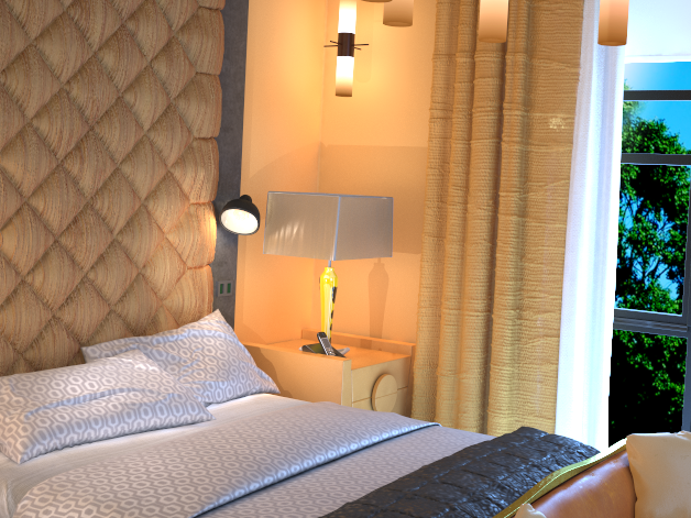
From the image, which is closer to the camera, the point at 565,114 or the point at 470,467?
the point at 470,467

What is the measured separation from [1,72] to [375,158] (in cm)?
209

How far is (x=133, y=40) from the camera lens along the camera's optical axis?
4043mm

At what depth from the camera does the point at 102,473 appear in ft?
9.92

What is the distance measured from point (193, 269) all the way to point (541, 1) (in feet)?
6.55

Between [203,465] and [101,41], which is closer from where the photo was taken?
[203,465]

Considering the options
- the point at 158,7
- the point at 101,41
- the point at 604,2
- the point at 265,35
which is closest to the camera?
the point at 604,2

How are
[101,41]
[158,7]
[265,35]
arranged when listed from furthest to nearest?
[265,35]
[158,7]
[101,41]

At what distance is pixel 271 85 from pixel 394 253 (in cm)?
106

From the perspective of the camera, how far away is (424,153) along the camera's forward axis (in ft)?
16.2

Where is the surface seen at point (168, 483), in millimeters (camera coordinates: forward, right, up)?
(2917, -517, -658)

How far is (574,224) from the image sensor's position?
14.2ft

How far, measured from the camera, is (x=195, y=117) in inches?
172

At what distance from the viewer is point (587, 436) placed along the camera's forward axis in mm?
4442

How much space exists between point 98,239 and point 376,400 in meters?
1.51

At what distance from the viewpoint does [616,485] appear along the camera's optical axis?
3.13 m

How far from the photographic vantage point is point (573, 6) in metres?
4.29

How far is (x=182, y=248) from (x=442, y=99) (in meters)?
1.42

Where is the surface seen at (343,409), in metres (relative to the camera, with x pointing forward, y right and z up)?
(3.89, 0.00, -0.60)

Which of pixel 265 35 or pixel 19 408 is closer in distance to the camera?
pixel 19 408

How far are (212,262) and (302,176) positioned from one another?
0.85m

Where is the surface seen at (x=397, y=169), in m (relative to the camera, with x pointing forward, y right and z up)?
(5.03, 0.27, 0.46)

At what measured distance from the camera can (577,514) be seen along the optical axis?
2848 mm
